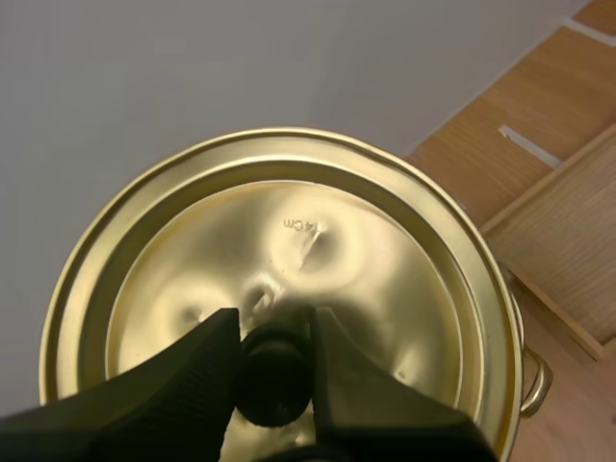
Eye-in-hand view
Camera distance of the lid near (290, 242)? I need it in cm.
14.3

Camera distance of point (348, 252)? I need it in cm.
14.3

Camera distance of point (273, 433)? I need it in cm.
12.8

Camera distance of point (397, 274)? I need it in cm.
14.3

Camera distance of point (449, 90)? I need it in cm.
46.5

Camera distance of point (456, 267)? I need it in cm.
13.6

